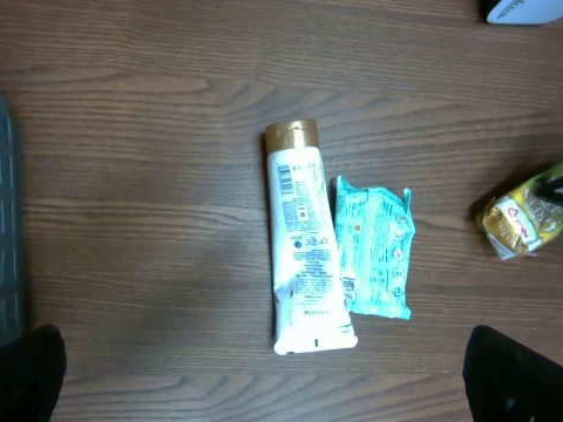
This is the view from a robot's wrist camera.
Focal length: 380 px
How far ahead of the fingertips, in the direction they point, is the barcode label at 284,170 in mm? In the pointing direction, the distance still to close between the jaws and the barcode label at 284,170 is 243 mm.
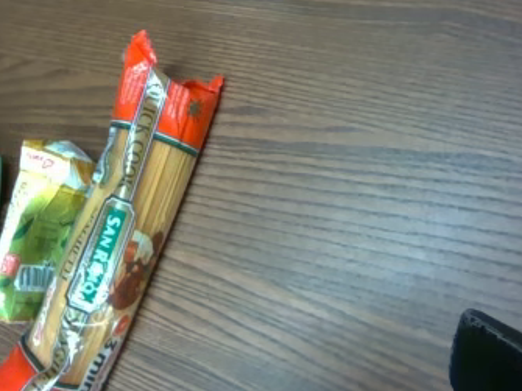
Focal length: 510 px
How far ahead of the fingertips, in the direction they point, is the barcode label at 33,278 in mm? In the pointing direction, the distance still to close between the jaws and the barcode label at 33,278 is 228 mm.
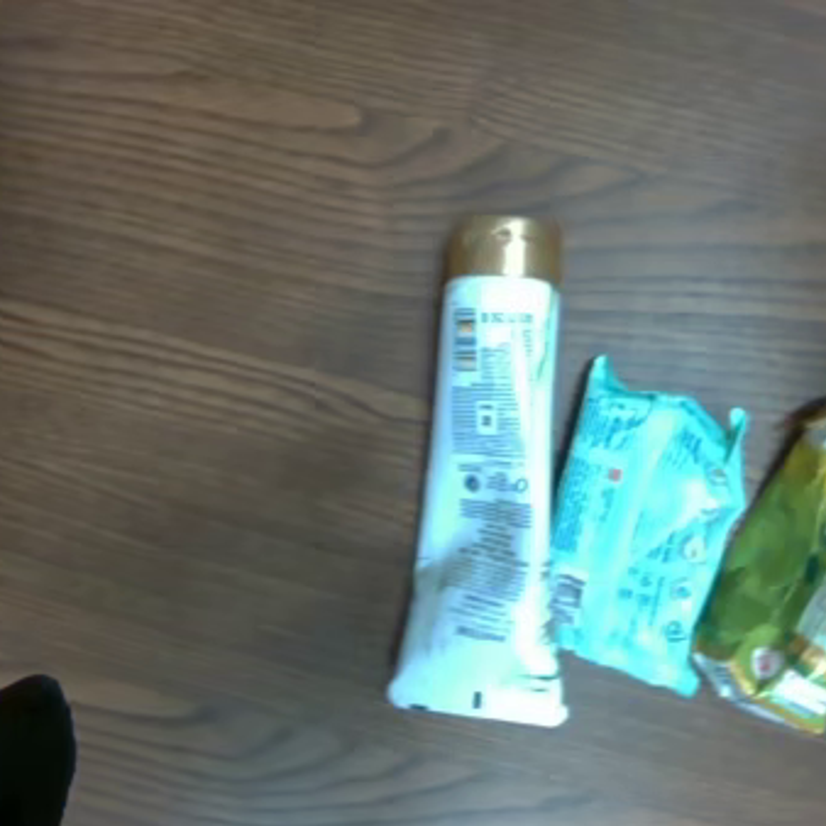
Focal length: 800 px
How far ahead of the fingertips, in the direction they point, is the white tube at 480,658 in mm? In the pointing direction, the distance still to close between the jaws and the white tube is 188 mm.
